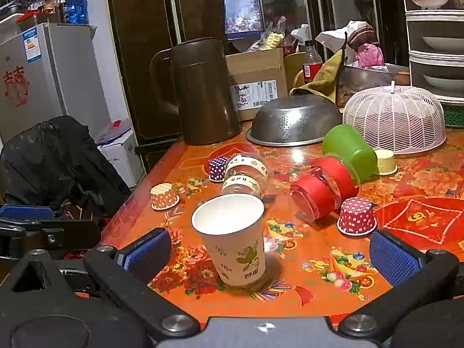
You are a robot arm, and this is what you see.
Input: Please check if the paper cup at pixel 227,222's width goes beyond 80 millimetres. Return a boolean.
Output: False
